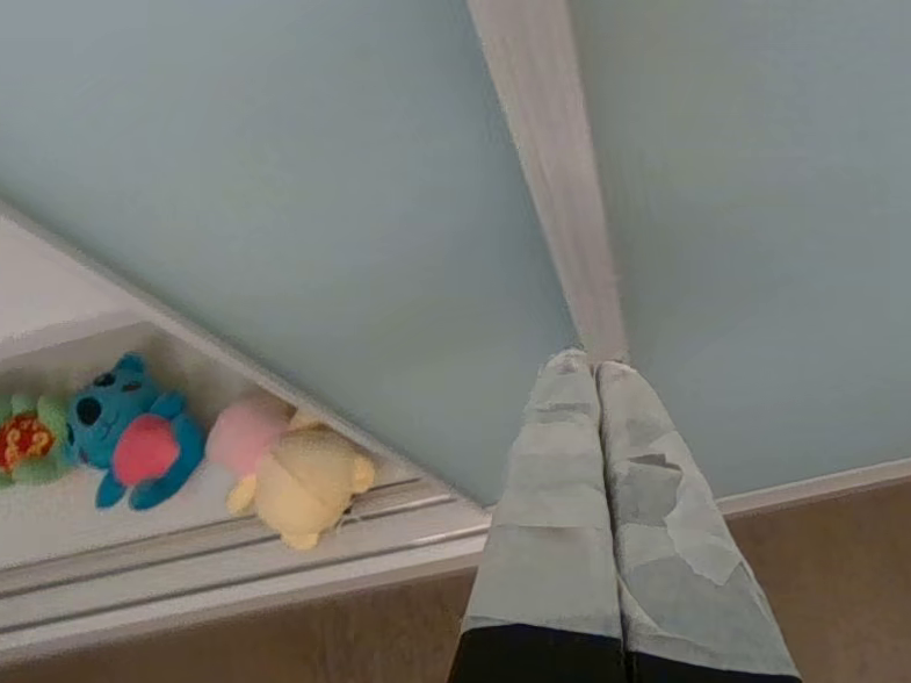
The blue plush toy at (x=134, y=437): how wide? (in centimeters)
Roughly 13.4 centimeters.
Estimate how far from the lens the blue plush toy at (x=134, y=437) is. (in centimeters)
Close to 83.4 centimeters.
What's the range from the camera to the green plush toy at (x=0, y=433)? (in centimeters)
About 87.1 centimeters from the camera.
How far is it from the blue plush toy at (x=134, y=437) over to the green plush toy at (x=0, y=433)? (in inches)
About 7.2 inches apart.
